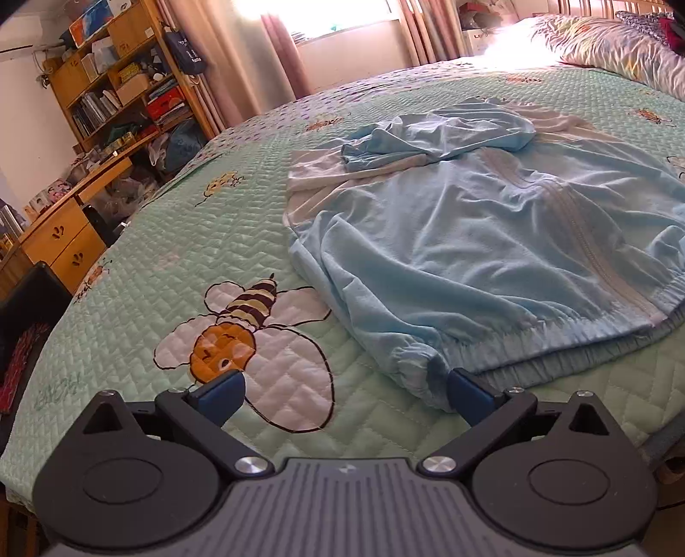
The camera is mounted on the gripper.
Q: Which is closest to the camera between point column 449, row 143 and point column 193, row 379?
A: Point column 193, row 379.
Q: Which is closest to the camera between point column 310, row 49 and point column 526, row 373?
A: Point column 526, row 373.
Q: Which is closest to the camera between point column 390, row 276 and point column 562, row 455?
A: Point column 562, row 455.
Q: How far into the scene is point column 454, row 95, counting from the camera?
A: Approximately 0.594 m.
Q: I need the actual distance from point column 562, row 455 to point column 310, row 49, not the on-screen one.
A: Approximately 2.632 m.
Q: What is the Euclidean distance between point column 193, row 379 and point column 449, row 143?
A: Approximately 0.358 m.
